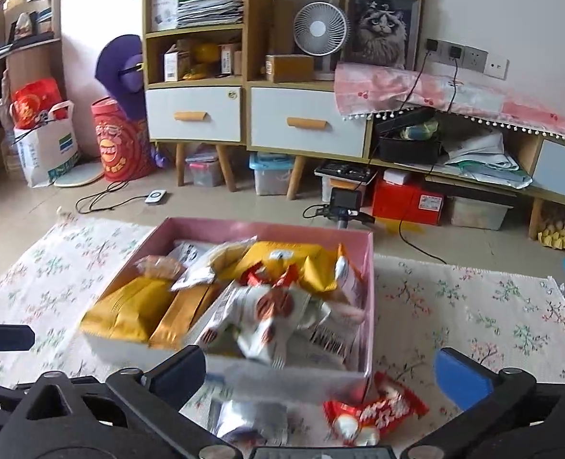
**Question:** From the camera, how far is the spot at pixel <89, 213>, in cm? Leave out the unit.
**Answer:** 121.0

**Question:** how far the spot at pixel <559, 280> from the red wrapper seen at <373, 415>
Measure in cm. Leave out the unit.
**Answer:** 102.9

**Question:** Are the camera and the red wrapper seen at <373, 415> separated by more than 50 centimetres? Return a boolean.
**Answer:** False

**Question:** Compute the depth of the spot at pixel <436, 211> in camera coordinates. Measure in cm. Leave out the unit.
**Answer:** 109.1

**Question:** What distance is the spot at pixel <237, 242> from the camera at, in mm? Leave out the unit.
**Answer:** 397

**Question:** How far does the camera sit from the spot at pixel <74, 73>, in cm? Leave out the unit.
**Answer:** 147.0

